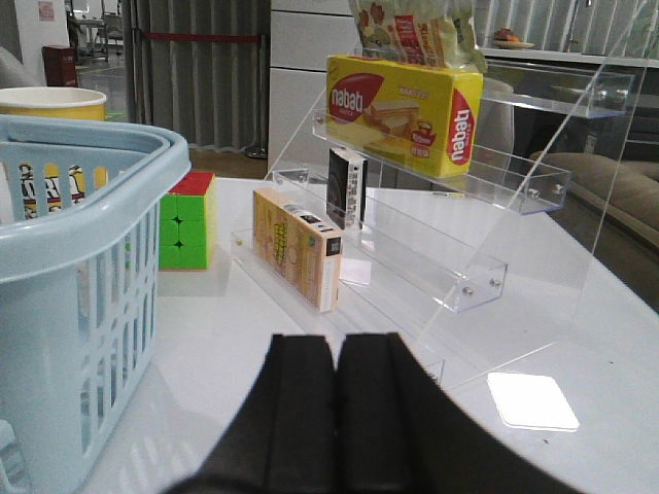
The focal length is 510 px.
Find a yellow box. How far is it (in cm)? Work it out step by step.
Position in the image: (408, 113)
Opposite edges: (393, 161), (406, 64)
Size in pixels = √((406 - 393)² + (161 - 64)²) = 98 px
Real size ≈ 9.1 cm
Distance = focal length × real size / size in pixels = 510 × 9.1 / 98 = 47.4 cm
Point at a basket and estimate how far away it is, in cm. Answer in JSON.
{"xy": [97, 249], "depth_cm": 22.4}
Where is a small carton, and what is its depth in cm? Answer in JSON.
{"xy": [299, 244], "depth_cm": 51.2}
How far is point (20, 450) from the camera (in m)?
0.26
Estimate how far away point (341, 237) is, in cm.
48.1
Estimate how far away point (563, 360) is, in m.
0.47
